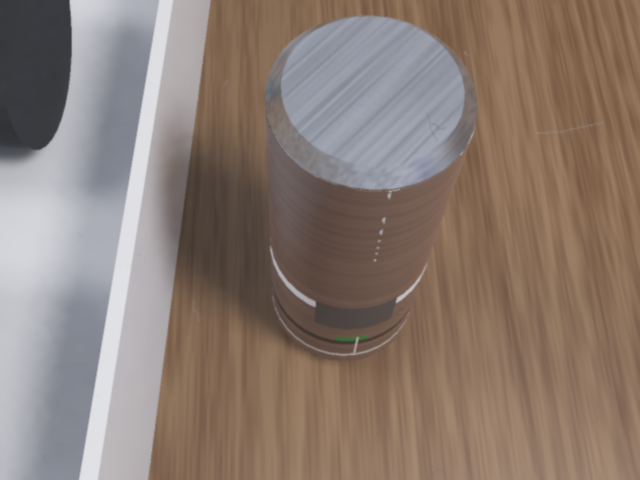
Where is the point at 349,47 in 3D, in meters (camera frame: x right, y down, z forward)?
(0.007, -0.048, 0.207)

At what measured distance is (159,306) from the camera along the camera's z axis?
0.293 meters

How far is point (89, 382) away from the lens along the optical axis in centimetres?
30.0

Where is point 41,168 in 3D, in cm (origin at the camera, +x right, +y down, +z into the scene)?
(-11.4, -2.9, 34.0)

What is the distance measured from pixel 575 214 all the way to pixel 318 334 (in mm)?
128

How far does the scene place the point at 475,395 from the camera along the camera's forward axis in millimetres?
306

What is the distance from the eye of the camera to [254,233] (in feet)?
1.093

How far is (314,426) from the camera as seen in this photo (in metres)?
0.299

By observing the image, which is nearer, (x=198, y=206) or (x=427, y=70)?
(x=427, y=70)

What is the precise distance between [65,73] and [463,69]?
0.205 meters

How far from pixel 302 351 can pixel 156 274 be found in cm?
6.4

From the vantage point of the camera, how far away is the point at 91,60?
0.365 meters

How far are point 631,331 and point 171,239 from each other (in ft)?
0.591

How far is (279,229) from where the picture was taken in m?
0.240

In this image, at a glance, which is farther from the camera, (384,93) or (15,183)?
(15,183)

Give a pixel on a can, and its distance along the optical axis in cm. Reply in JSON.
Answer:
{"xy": [360, 176], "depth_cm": 19.3}

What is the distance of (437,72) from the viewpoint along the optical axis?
0.205 meters

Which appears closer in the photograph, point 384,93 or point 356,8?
point 384,93
